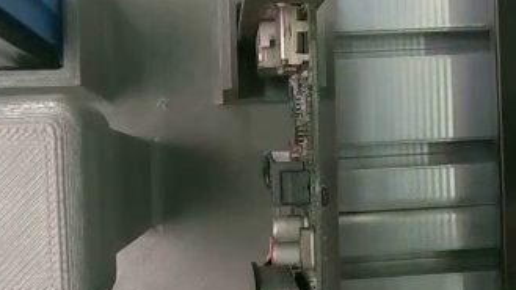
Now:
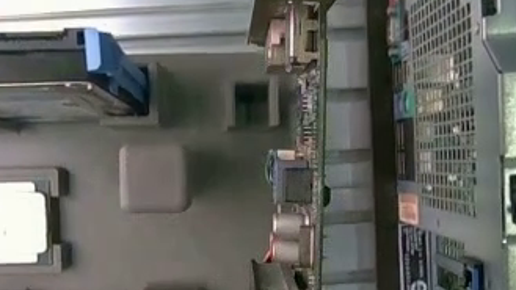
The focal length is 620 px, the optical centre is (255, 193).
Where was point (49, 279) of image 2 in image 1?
out of view
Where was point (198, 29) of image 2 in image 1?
out of view
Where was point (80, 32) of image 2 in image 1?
out of view
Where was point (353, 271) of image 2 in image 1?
out of view
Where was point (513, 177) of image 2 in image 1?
out of view
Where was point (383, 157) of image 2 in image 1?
out of view
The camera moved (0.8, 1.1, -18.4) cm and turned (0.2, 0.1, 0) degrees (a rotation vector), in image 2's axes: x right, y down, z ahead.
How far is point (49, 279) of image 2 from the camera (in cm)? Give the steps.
Match in image 1: out of view, so can't triangulate
Depth by eye: about 39.7 cm
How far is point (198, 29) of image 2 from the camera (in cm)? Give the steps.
Match in image 1: out of view, so can't triangulate
Depth by eye: about 40.0 cm
